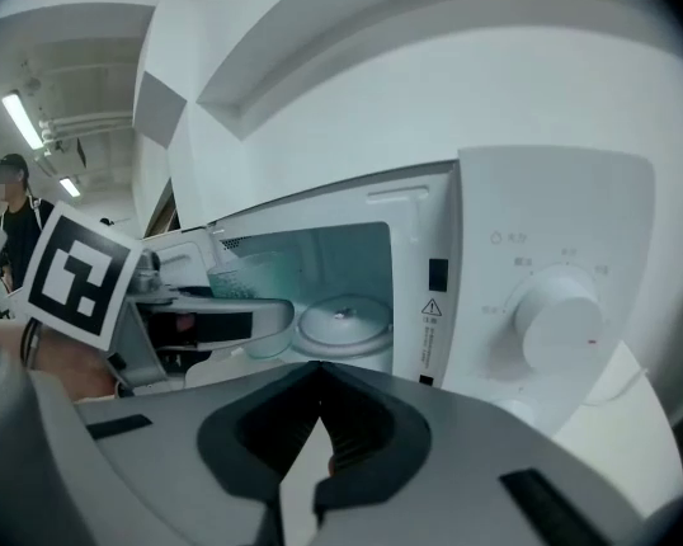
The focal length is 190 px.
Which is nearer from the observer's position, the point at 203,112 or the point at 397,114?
the point at 397,114

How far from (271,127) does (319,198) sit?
53.3 cm

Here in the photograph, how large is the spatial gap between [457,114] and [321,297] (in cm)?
46.8

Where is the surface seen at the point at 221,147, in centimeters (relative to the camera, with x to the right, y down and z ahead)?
(-40.0, -42.4, 50.4)

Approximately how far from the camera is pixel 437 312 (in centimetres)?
12.6

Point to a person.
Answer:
[17, 213]

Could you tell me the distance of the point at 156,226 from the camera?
6.374 ft

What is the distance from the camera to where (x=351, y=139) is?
1.212 ft

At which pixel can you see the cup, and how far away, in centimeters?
[240, 282], 14.0 centimeters

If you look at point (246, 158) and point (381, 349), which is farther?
point (246, 158)

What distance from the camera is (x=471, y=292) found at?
81mm

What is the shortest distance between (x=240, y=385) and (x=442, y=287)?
126 millimetres

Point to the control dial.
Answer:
(563,323)

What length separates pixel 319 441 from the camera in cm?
17.6

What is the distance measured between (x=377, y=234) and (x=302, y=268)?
0.203 meters

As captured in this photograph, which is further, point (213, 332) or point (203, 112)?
point (203, 112)

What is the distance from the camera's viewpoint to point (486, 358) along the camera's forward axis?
8.5 cm

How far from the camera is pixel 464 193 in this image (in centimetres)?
7.0

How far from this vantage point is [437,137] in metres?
0.287

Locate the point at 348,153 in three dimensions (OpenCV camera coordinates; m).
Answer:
(0.019, -0.268, 0.386)
